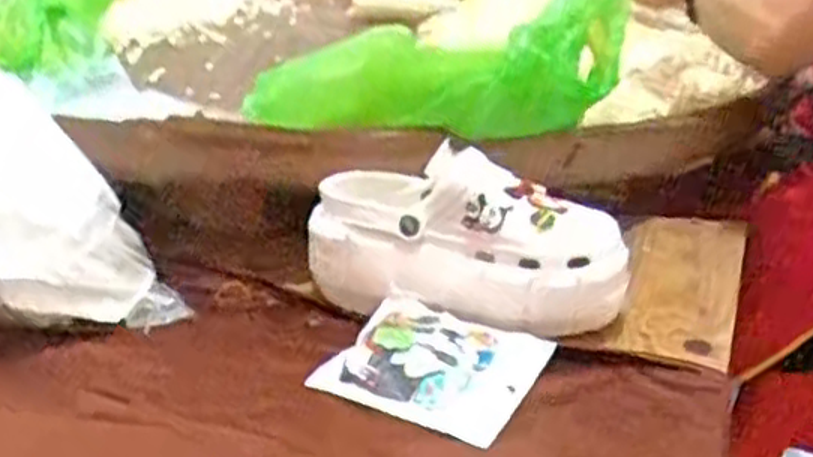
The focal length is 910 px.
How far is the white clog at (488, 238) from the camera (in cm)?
70.2
